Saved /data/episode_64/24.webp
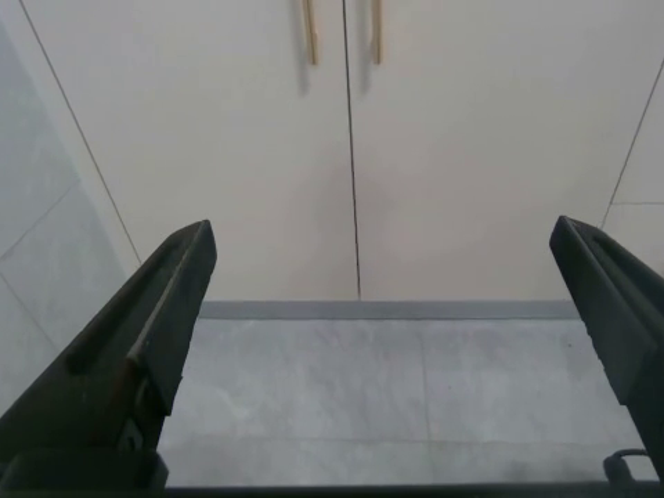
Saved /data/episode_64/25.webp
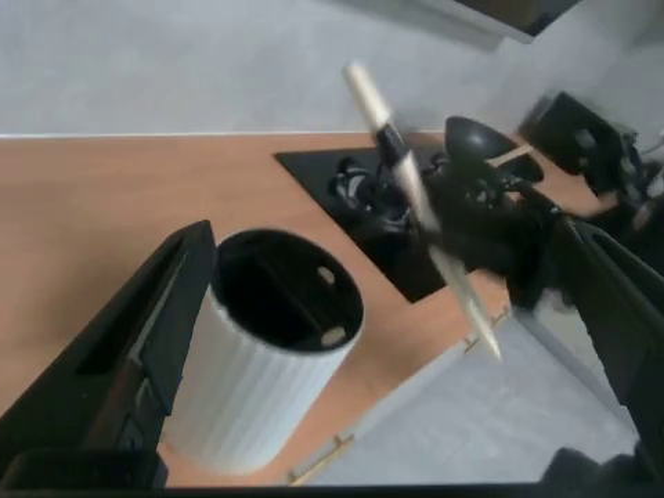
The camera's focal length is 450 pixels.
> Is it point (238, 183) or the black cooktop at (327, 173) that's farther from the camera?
black cooktop at (327, 173)
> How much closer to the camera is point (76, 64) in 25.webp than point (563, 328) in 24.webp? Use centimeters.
28.6
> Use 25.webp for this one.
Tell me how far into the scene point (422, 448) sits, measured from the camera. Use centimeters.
150.8
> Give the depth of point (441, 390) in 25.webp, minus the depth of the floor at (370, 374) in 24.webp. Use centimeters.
81.8
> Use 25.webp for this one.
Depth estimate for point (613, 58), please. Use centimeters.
204.9
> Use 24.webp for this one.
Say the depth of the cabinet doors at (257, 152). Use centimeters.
70.2
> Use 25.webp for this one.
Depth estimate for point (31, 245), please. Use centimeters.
51.7
